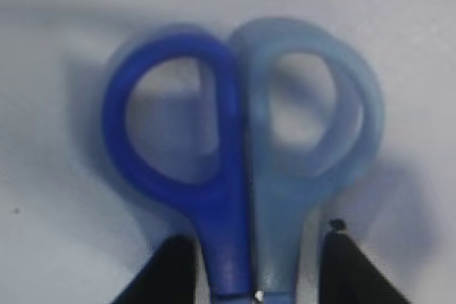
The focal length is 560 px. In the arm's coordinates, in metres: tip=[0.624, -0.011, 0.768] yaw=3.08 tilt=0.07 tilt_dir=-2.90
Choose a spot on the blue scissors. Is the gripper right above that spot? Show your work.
Blue scissors: at (247, 213)
Going straight down, the gripper lands at: (257, 275)
Offset right in the picture: about -0.002 m
Offset up in the picture: about 0.017 m
Picture right, in the arm's axes = (cos(yaw), sin(yaw)) = (cos(3.08), sin(3.08)) = (-0.998, 0.062)
Picture up, in the arm's axes = (-sin(yaw), cos(yaw)) = (-0.062, -0.998)
Move = offset right * picture right + offset up * picture up = -0.002 * (-0.998, 0.062) + 0.017 * (-0.062, -0.998) = (0.001, -0.017) m
Goal = tip + move = (0.624, -0.011) + (0.001, -0.017) = (0.625, -0.028) m
Distance to move = sqrt(0.001^2 + (-0.017)^2) = 0.017 m
Lined up (within 0.02 m)? 0.017 < 0.02, so yes
